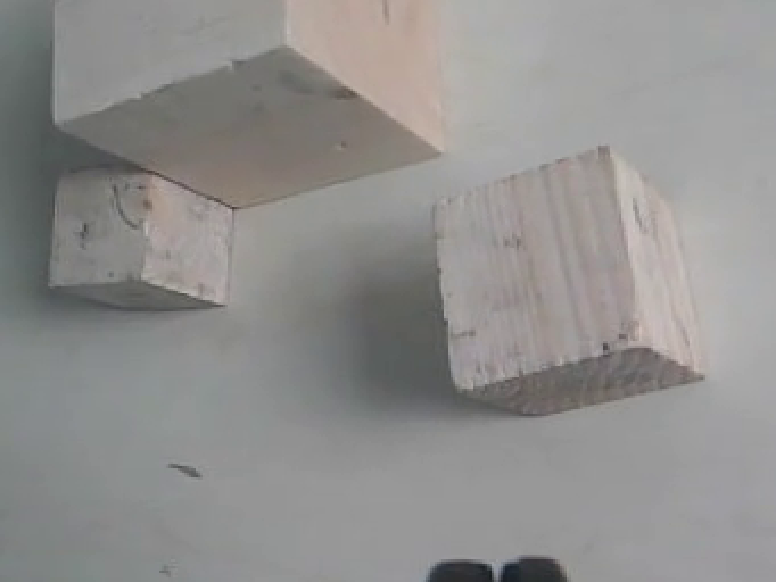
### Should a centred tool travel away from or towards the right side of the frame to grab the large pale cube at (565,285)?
towards

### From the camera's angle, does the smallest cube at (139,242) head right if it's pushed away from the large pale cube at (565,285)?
no

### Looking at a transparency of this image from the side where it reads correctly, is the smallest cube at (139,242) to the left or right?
left

